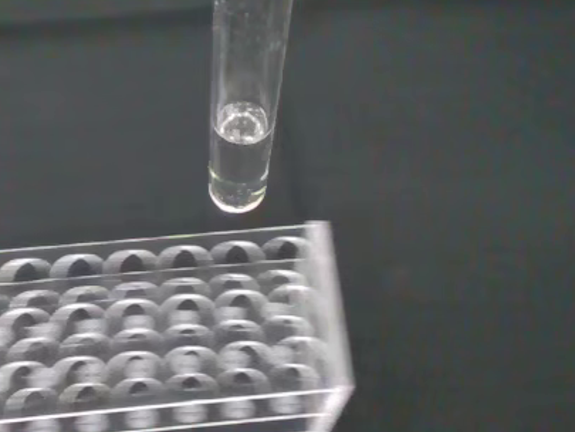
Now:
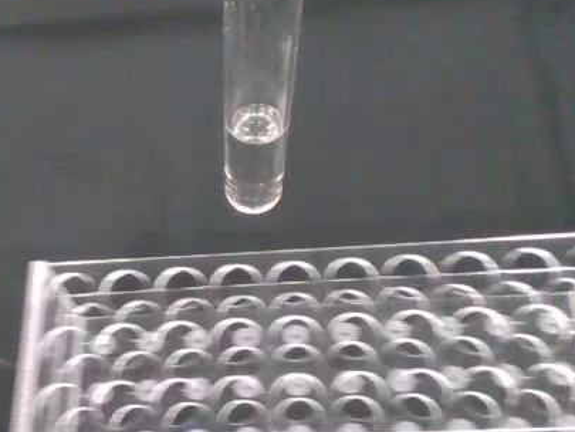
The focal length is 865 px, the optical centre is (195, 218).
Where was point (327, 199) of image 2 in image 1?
[70, 202]
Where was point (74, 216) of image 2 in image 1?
out of view
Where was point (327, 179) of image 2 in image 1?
[71, 183]
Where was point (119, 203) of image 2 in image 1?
out of view
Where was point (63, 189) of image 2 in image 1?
out of view
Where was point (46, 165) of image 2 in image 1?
out of view
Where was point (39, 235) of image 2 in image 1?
out of view
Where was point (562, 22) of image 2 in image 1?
[284, 42]
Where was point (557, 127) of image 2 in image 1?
[275, 135]
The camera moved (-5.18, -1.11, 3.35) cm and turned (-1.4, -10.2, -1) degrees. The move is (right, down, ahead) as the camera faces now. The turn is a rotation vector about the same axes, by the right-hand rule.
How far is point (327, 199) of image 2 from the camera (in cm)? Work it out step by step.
In image 1: (70, 202)
Lens distortion: small
With the camera's turn undone = (70, 202) rotated by (1.4, 10.2, 1) degrees = (225, 180)
Disparity in x = 225 - 327 = -102 px
Pixels from centre = 225 - 195 = 30 px
Depth = (focal length * move right - pixels from centre * move ahead) / disparity = (865 * (-5.18) - 30 * 3.35) / (-102) = (-4480.7 - 100.5) / (-102) = -4581.2 / (-102) = 44.9 cm
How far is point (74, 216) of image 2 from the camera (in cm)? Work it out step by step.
In image 1: out of view, so can't triangulate
Estimated depth ~ 47.2 cm
